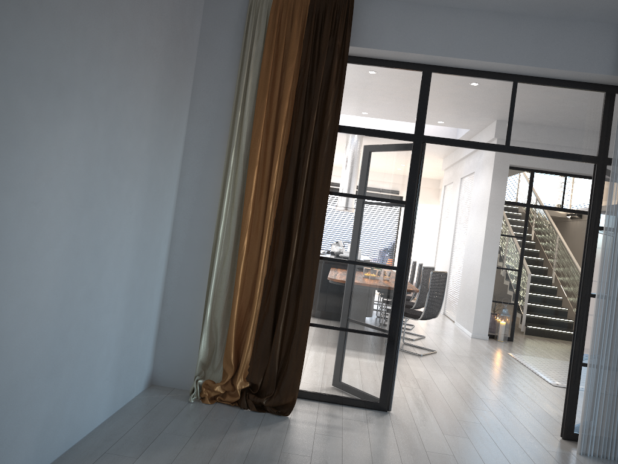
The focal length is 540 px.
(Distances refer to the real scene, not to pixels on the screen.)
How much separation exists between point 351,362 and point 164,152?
6.90ft

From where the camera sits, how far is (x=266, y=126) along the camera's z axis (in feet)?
13.0

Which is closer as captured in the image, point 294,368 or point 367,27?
point 294,368

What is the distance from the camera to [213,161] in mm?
4035

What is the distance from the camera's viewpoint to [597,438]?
3.75m

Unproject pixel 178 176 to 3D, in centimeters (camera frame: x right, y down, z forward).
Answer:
(-98, -31, 401)

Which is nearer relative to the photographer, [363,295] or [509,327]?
[363,295]

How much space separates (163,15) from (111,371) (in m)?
2.21

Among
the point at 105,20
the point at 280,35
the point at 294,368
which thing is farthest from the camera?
the point at 280,35

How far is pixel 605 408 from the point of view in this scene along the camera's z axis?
3.75 metres

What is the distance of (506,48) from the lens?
3.92 m

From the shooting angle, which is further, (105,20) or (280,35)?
(280,35)

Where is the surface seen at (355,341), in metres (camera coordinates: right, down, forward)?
(0.36, 0.95, 4.15)

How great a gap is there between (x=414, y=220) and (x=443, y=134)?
706 millimetres

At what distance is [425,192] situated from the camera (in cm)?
1656

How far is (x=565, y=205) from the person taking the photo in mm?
8330

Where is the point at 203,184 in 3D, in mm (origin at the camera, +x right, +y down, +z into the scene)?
(-794, -251, 4032)

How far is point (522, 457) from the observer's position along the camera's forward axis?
3.55 meters

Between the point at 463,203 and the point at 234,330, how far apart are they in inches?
287

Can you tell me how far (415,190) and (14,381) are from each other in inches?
116

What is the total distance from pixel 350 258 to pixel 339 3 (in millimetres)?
1904

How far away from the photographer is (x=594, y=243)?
13.3 feet

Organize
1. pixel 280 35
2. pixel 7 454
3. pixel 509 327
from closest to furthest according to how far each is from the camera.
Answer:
pixel 7 454 → pixel 280 35 → pixel 509 327
